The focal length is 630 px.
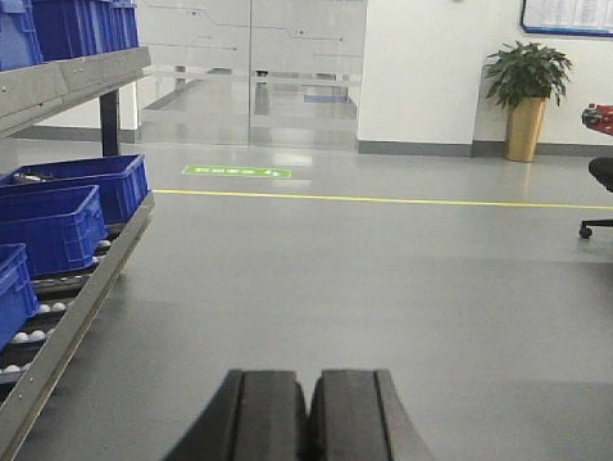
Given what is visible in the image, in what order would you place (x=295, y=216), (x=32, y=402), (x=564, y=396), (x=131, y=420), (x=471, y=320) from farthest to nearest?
(x=295, y=216) > (x=471, y=320) > (x=564, y=396) > (x=131, y=420) > (x=32, y=402)

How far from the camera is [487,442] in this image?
1659 mm

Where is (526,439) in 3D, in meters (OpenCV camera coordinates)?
(0.580, 0.552, 1.680)

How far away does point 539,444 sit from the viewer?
5.464 ft

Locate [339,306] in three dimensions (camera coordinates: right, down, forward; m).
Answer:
(0.125, 0.288, 2.393)

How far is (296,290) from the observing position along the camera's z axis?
2.520 m

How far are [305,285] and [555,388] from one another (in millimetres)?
1023

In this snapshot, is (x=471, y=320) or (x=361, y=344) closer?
(x=361, y=344)

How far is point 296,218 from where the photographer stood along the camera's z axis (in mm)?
3449

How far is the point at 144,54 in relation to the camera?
224.0cm

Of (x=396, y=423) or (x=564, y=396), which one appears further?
(x=564, y=396)

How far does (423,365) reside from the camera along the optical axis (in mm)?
2013

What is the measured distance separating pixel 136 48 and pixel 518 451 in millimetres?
1708

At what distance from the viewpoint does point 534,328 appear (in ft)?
7.569

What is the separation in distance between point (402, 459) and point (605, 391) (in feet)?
6.890

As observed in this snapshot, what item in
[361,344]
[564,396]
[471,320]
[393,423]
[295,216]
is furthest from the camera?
[295,216]

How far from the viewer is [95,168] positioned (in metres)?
2.379

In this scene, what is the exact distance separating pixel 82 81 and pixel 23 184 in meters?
0.883

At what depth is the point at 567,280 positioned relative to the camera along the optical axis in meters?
2.771

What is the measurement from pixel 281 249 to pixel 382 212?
89.5 centimetres

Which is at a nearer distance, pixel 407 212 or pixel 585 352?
pixel 585 352

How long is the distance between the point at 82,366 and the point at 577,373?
153.9 centimetres

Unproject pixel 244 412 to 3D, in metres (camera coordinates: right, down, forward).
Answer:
(-0.010, 0.028, 0.098)
